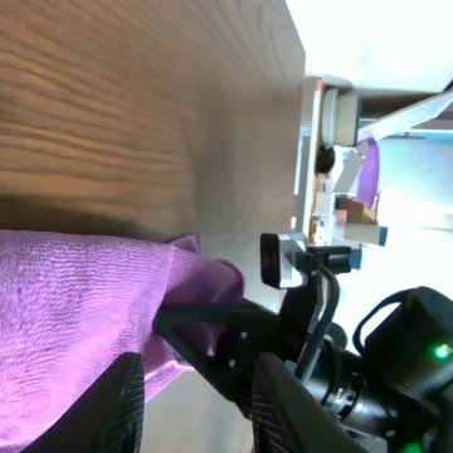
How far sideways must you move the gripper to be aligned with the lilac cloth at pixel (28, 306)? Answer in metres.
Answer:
Left: 0.060 m.
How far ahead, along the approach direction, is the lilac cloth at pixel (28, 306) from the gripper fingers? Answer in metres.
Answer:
0.051 m.
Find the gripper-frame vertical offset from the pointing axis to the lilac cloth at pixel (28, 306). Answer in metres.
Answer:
Down: 0.020 m.
